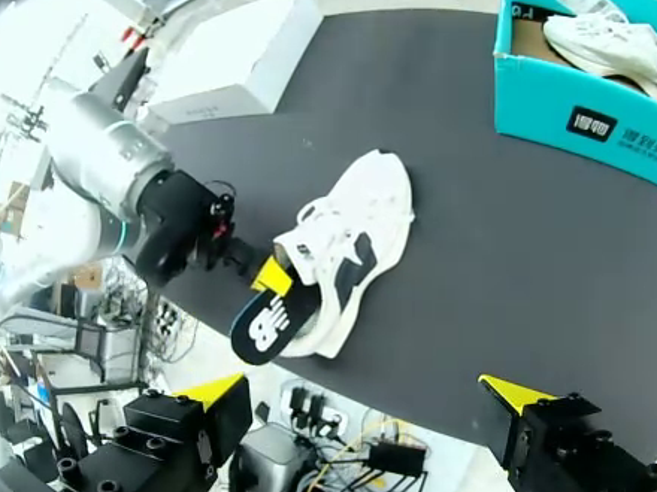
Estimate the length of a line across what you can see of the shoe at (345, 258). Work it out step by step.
True span ≈ 11.8 cm
Opposite edges: (294, 226), (376, 279)
Span in pixels = √((376 - 294)² + (279 - 226)²) = 98 px
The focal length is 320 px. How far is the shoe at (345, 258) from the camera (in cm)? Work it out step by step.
Depth = focal length · true span / span in pixels = 320 · 11.8 / 98 = 38.5 cm
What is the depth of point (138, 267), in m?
0.25
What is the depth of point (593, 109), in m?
0.25
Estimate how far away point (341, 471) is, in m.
0.99
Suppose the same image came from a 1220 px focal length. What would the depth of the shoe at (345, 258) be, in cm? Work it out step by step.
Depth = focal length · true span / span in pixels = 1220 · 11.8 / 98 = 146.9 cm
